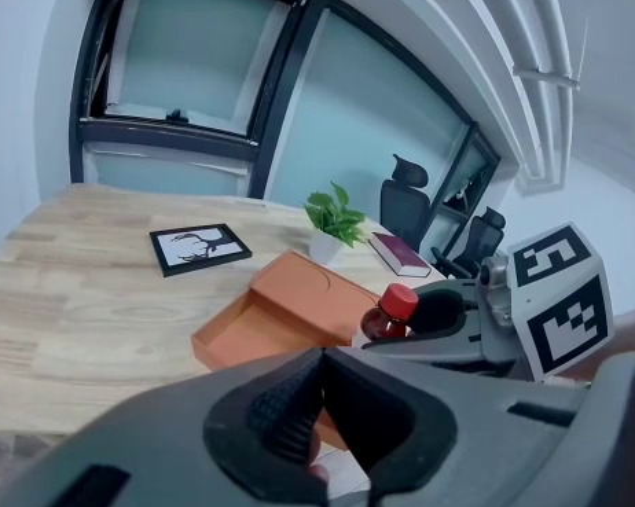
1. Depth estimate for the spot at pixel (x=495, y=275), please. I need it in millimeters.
135 millimeters
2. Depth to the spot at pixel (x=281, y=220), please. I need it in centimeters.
73.4 centimeters
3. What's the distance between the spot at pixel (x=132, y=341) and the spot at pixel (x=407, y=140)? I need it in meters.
1.763 meters
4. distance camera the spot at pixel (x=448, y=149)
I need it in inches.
61.9 inches
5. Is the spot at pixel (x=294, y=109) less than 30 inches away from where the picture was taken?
no
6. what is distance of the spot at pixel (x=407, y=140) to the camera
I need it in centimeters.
136.2 centimeters
